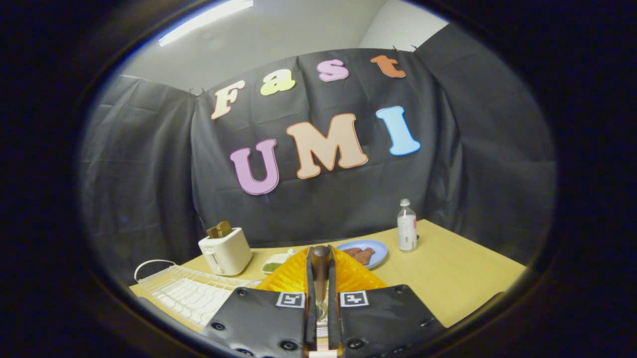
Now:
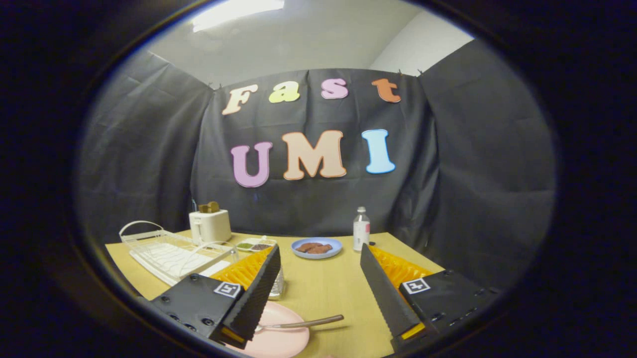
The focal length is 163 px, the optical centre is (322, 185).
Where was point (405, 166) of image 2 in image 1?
[430, 143]
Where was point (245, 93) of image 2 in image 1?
[232, 91]
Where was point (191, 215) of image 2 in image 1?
[201, 243]
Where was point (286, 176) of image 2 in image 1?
[300, 174]
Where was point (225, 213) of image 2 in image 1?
[238, 231]
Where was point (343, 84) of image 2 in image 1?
[341, 64]
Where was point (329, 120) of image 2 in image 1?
[335, 104]
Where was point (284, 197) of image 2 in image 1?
[302, 198]
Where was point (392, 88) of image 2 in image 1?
[394, 64]
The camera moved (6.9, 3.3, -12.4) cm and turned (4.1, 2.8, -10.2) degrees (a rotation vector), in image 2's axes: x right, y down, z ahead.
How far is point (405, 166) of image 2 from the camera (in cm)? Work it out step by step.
Match in image 1: (430, 143)
Lens distortion: too large to triangulate
Estimated depth ≈ 80.4 cm
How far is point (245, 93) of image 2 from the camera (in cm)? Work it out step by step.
Match in image 1: (232, 91)
Lens distortion: too large to triangulate
Estimated depth ≈ 102.0 cm
